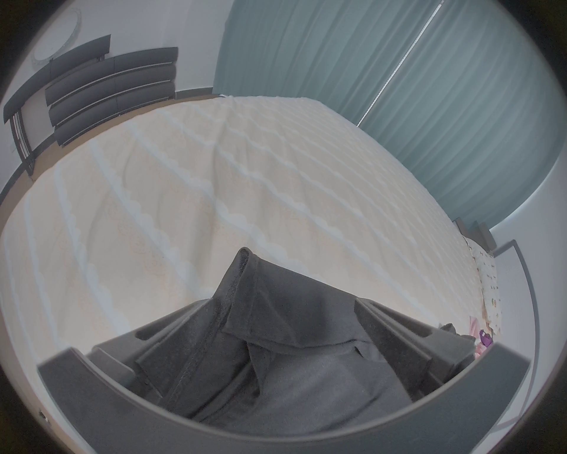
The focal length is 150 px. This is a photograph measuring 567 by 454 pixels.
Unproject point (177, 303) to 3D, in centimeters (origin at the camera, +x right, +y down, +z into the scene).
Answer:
(-8.4, 6.1, 10.0)

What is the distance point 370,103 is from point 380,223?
1.199 m

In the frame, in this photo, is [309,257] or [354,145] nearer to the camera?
[309,257]

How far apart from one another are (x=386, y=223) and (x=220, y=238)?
0.303m

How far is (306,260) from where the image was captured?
6.55 inches

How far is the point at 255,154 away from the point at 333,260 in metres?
0.202

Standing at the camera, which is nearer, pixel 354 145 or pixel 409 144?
pixel 354 145

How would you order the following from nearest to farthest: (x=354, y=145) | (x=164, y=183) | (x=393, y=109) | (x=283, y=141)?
(x=164, y=183) < (x=283, y=141) < (x=354, y=145) < (x=393, y=109)

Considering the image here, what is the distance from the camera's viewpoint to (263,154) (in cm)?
24.6

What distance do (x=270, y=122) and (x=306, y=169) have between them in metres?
0.181

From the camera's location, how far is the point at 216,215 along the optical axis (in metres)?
0.157

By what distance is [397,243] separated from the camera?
25.8 cm

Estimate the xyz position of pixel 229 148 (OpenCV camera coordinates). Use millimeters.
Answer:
(-85, -128, 225)

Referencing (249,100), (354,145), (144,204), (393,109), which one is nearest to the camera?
(144,204)

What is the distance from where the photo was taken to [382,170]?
473 mm

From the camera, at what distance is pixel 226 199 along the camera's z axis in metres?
0.171

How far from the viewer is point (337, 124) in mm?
586

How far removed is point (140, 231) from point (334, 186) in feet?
0.951

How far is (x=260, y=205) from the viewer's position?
0.185 metres

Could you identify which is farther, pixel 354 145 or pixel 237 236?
pixel 354 145

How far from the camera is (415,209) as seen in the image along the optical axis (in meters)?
0.419

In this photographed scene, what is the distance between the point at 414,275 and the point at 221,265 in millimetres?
331

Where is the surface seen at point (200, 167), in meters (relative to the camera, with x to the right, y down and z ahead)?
(-0.110, -0.081, 0.184)
